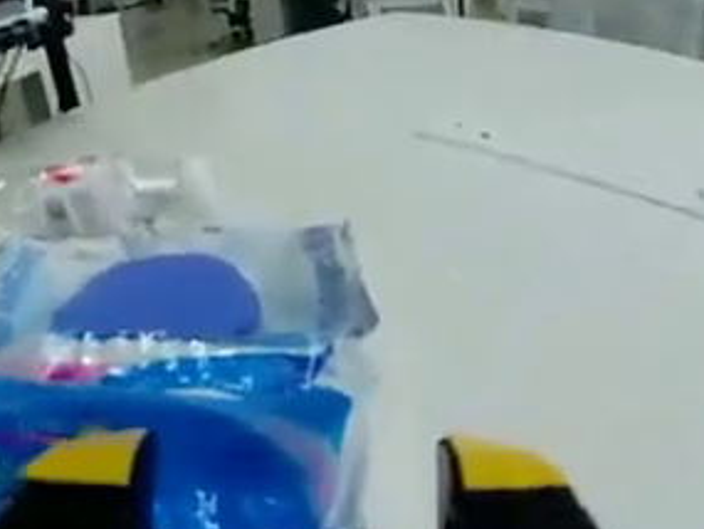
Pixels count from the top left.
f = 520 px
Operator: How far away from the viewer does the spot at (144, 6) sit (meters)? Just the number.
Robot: 4.476
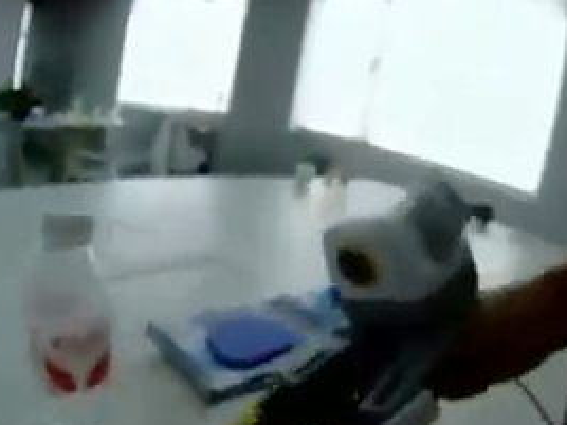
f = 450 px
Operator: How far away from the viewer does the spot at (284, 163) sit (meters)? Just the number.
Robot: 3.248
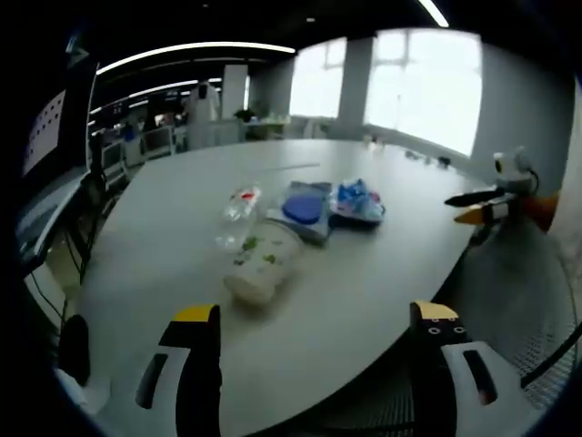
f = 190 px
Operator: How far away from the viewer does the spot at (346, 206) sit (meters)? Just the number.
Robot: 0.335
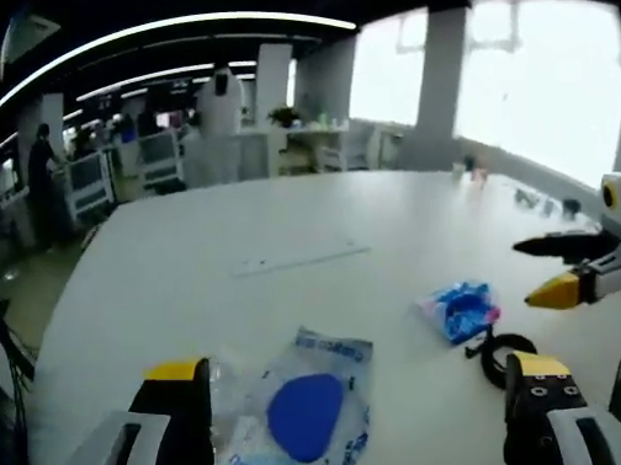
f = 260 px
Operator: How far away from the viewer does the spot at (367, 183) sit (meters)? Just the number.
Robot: 0.997
